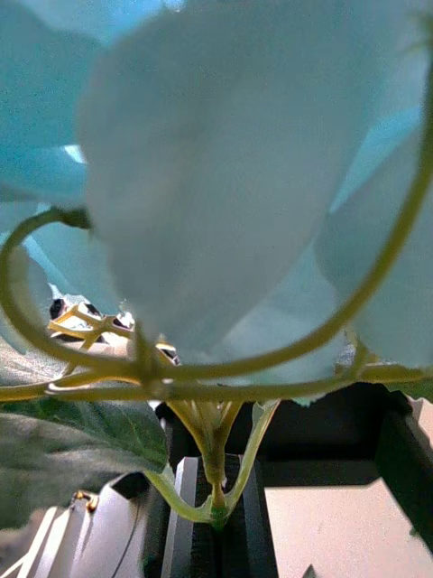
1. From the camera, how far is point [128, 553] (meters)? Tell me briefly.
That's 1.98 m.
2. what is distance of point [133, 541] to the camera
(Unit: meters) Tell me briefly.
2.04 m, roughly.
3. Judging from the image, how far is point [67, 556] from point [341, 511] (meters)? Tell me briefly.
Approximately 2.74 m.
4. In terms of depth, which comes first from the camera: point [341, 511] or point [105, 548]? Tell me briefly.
Point [341, 511] is nearer.
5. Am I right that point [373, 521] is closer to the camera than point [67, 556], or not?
Yes
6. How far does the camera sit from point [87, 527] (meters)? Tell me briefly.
Maybe 2.55 m.
